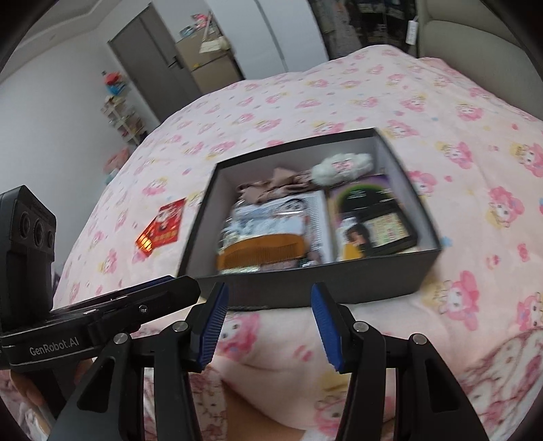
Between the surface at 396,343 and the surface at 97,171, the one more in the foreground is the surface at 396,343.
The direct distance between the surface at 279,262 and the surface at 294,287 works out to 0.051 m.
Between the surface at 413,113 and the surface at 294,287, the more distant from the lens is the surface at 413,113.
